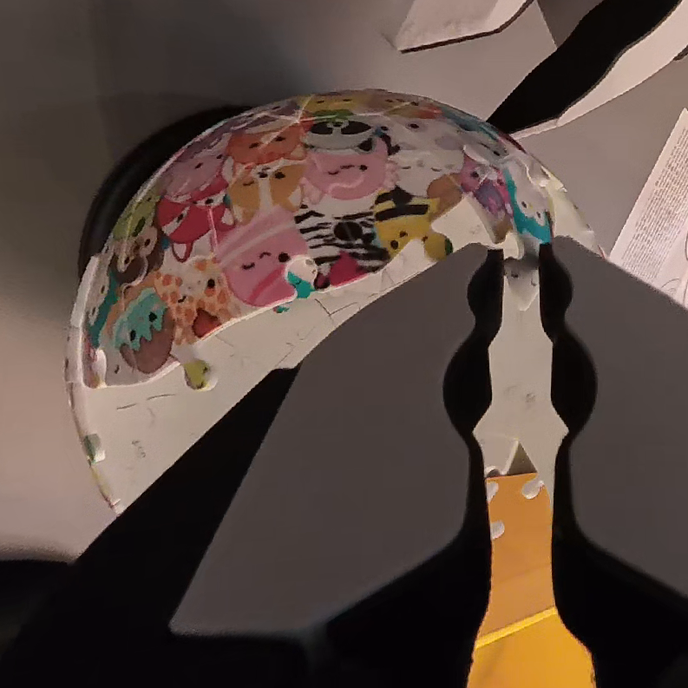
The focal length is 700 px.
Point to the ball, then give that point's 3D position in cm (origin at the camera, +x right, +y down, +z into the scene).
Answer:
(282,208), at (-0.8, -2.5, 13.0)

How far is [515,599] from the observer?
10.15 inches

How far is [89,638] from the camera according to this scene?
7.4 cm

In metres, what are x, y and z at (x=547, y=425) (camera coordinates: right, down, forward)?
(0.049, 0.019, 0.158)

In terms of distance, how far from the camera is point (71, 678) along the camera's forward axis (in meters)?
0.071

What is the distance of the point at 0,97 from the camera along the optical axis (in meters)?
0.184

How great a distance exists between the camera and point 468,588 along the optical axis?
0.076 m

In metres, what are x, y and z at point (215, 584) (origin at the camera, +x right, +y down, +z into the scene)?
(-0.010, 0.023, 0.076)

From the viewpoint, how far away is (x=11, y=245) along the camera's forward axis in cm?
20.2

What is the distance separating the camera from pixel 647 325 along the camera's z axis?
96 millimetres

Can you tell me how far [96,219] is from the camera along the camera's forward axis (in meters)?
0.208
